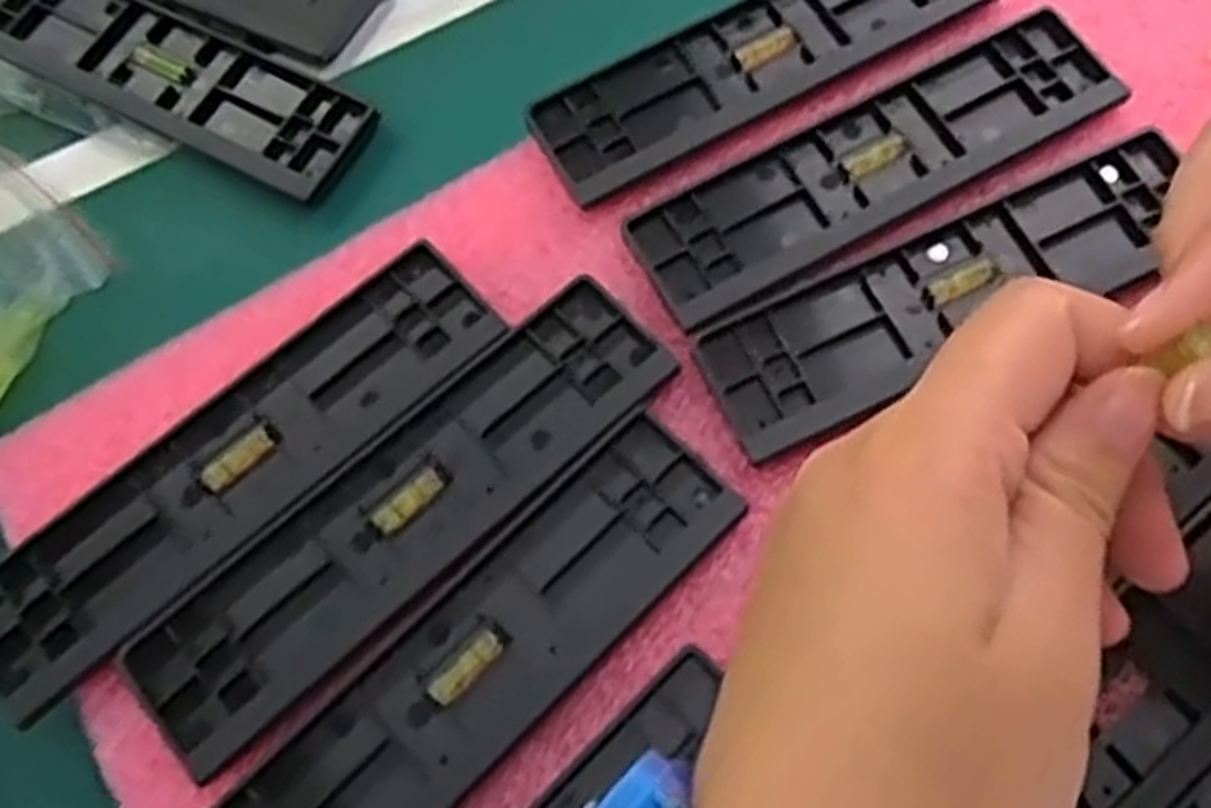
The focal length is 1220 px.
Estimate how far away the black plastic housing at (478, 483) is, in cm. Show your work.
Endpoints: (158, 725), (628, 319)
Actual span ≈ 16.7 cm
Span in the image = √((628 - 158)² + (725 - 319)²) = 621 px
Depth = focal length × actual span / span in the image = 1220 × 16.7 / 621 = 32.8 cm
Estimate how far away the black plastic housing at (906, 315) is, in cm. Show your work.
Endpoints: (704, 378), (1176, 164)
Actual span ≈ 15.1 cm
Span in the image = √((1176 - 704)² + (378 - 164)²) = 518 px
Depth = focal length × actual span / span in the image = 1220 × 15.1 / 518 = 35.6 cm
